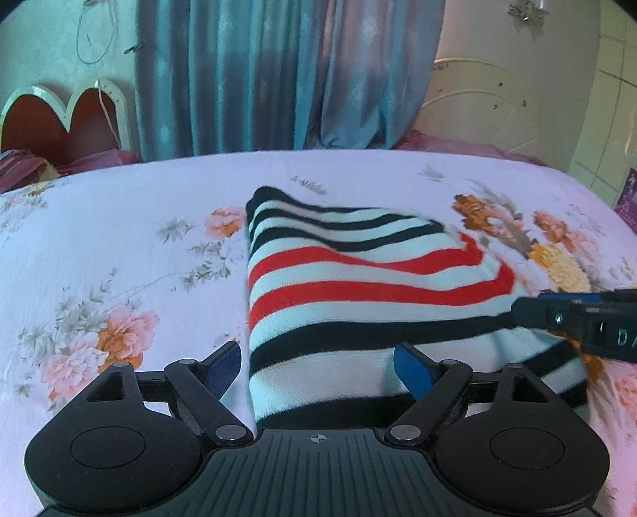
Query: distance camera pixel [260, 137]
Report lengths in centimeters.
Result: Around 133.5 cm.
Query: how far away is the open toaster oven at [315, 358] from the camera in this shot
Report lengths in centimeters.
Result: Can't see any open toaster oven.
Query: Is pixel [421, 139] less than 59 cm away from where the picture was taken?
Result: No.
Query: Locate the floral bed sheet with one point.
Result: [119, 247]
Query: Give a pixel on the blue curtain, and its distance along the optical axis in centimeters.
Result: [278, 80], 118.1 cm
